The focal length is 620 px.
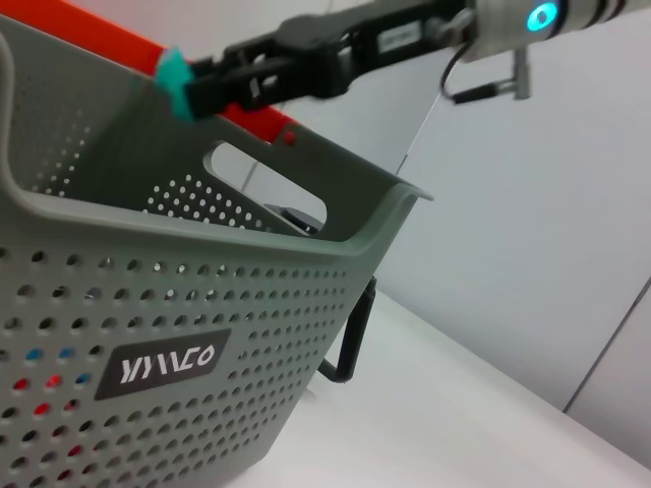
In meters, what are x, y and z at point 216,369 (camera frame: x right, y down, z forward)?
(-0.042, 0.050, 0.255)

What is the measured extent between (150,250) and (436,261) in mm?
808

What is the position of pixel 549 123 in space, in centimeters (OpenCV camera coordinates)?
(32.5, -17.7, 88.0)

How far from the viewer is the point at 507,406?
0.747 metres

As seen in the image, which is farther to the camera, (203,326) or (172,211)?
(172,211)

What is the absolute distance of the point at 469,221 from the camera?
36.85 inches

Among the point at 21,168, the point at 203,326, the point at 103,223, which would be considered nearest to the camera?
the point at 103,223

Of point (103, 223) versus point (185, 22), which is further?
point (185, 22)

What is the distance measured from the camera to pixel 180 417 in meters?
0.251

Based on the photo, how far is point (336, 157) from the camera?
0.403m

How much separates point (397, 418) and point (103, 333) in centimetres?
40.4

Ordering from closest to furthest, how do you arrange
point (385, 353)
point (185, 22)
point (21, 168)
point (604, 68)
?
point (21, 168)
point (185, 22)
point (385, 353)
point (604, 68)

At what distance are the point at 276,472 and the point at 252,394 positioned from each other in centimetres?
11.1

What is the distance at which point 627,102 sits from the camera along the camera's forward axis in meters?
0.839

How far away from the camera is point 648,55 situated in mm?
825

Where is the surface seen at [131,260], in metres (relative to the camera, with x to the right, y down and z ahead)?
(-0.056, 0.004, 0.184)

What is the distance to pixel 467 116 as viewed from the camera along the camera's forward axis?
927 mm

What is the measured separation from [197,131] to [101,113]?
67 millimetres

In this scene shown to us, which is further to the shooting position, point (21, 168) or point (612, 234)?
point (612, 234)

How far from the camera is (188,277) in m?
0.208

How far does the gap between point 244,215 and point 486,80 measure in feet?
1.990

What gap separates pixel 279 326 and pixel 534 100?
729 millimetres

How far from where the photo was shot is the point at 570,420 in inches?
32.75
